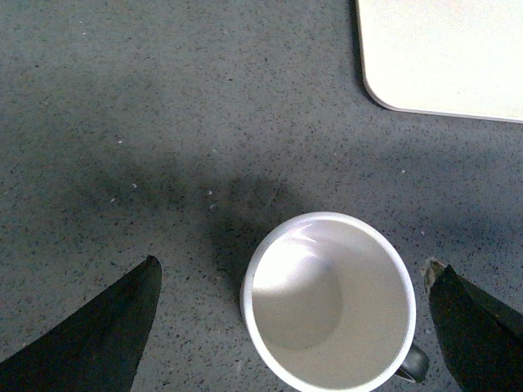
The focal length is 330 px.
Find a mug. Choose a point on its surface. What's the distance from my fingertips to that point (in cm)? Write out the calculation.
Where the fingertips would meet: pixel (289, 269), depth ~ 10.2 cm
Mug: pixel (328, 301), depth ~ 24.6 cm
Ahead = object depth - fingertip depth = 24.6 - 10.2 = 14.4 cm
Right of the fingertips ~ 4.2 cm
Down from the fingertips ~ 5.5 cm
Total distance = sqrt(ahead**2 + right**2 + down**2) = sqrt(14.4**2 + 4.2**2 + 5.5**2) = 16.0 cm
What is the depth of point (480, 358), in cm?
7.9
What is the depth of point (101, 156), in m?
0.261
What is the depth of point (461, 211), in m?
0.290
